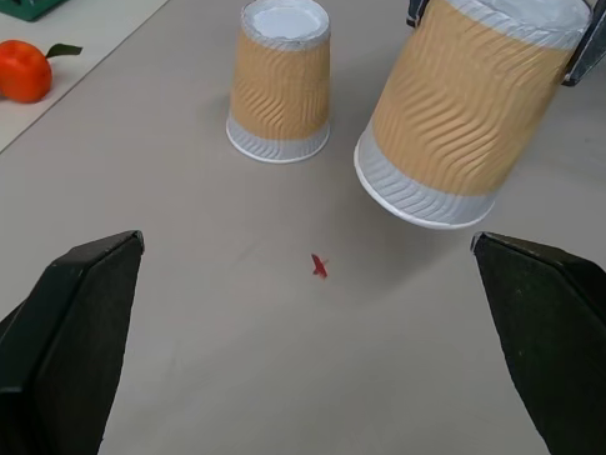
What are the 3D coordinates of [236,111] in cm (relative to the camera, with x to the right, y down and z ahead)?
(-4.4, -7.7, 32.2)

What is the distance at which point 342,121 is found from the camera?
1.163 ft

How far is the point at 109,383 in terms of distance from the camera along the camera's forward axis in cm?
8.0

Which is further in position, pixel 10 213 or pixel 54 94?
pixel 54 94

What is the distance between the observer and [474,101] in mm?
181

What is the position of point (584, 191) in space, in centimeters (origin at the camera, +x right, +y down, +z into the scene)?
(18.5, -2.4, 33.7)

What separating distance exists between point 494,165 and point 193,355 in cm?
16.1

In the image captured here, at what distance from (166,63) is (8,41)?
11.3cm

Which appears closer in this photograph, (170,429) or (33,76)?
(170,429)

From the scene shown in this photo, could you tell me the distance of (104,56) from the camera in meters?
0.38

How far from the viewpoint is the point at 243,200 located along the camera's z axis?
0.995 ft

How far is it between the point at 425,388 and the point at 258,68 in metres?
0.20

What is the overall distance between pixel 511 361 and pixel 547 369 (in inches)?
0.43

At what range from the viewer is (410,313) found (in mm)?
265

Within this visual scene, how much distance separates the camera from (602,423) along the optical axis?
70 mm

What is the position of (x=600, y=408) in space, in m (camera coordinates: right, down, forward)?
(0.040, 0.025, 0.070)

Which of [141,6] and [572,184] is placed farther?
[141,6]

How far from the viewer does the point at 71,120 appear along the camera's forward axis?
33.1cm

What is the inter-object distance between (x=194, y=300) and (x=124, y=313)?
17.3 cm

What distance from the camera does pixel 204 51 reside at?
0.39 metres

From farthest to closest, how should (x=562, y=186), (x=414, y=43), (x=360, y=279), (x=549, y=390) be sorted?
(x=562, y=186) > (x=360, y=279) > (x=414, y=43) > (x=549, y=390)

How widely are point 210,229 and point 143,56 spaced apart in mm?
183

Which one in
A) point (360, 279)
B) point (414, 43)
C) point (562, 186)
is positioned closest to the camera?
point (414, 43)
